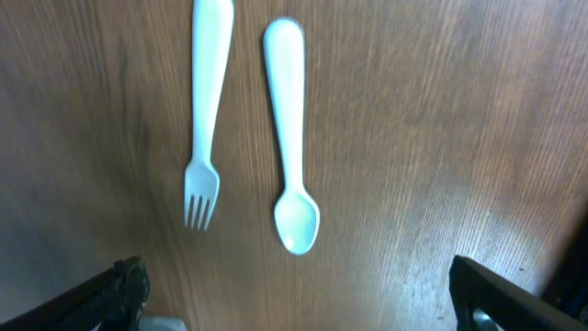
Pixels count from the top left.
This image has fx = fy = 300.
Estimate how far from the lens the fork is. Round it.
17 cm
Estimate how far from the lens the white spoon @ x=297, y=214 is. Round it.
22 cm
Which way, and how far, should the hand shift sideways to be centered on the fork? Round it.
Left: 5 cm
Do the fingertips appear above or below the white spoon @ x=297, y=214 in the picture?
Below
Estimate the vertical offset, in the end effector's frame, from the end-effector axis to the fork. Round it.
Up: 5 cm
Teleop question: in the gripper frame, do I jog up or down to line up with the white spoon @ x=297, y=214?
Down
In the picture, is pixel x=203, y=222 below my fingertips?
No
